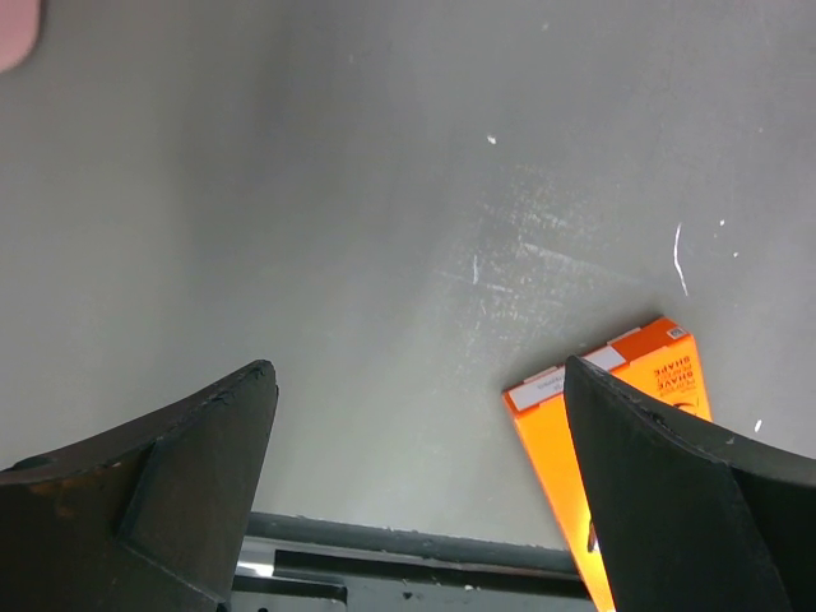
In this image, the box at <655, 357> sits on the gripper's right.
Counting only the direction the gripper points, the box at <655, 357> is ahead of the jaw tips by 6.0 cm.
